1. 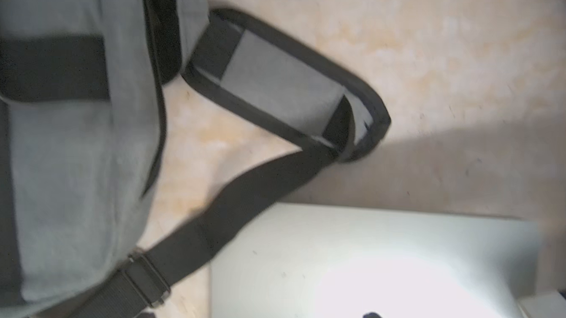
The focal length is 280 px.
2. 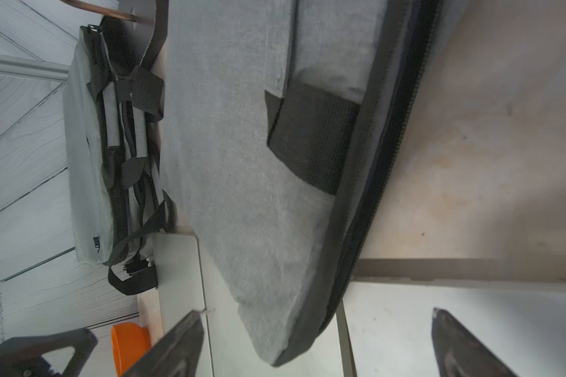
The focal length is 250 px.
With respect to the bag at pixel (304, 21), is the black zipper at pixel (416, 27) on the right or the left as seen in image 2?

right

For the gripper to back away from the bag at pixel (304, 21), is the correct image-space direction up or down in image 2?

down

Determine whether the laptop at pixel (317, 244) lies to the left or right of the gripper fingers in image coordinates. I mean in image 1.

right

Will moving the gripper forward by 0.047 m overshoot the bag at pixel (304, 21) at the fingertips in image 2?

no

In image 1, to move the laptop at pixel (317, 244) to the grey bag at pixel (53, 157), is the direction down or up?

up

